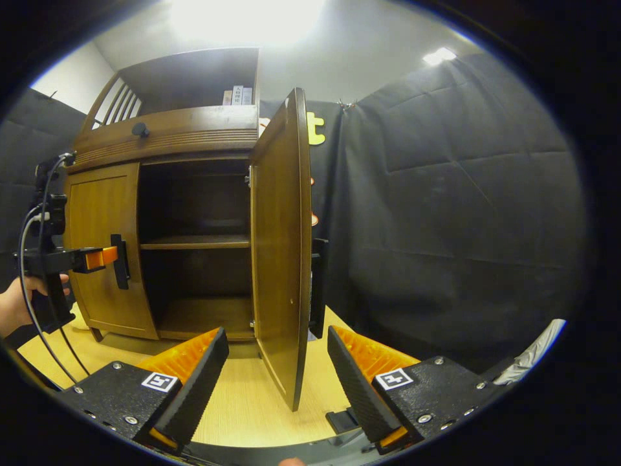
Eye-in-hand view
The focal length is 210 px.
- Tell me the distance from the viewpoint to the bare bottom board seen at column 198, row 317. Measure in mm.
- Roughly 469 millimetres.
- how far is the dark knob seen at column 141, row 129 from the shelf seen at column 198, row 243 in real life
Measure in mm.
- That's roughly 298 millimetres.
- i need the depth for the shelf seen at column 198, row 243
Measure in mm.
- Roughly 345 millimetres from the viewpoint.
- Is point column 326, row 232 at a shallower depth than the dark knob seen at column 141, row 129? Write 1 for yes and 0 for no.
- 0
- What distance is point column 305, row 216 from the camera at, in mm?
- 170 millimetres, roughly.
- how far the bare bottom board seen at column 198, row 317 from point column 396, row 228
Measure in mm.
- Approximately 747 millimetres.
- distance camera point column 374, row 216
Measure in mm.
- Around 845 millimetres.
